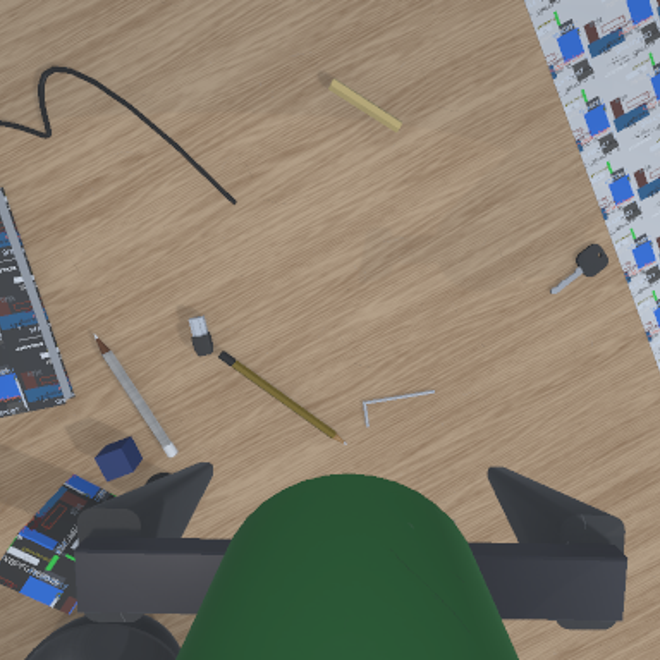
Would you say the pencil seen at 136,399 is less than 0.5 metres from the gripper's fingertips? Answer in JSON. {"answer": true}
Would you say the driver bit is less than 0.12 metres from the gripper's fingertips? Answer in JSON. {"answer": false}
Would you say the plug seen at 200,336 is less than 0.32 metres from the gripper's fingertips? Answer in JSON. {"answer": true}
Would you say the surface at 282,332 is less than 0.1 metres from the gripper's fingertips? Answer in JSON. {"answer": false}
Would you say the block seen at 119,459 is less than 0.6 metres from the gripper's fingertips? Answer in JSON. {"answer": true}
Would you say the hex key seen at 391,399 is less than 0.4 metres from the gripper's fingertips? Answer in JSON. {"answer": true}
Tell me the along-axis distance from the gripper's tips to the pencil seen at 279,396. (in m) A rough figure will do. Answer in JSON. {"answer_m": 0.24}
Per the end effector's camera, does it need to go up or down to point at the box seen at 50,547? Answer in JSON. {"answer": "down"}
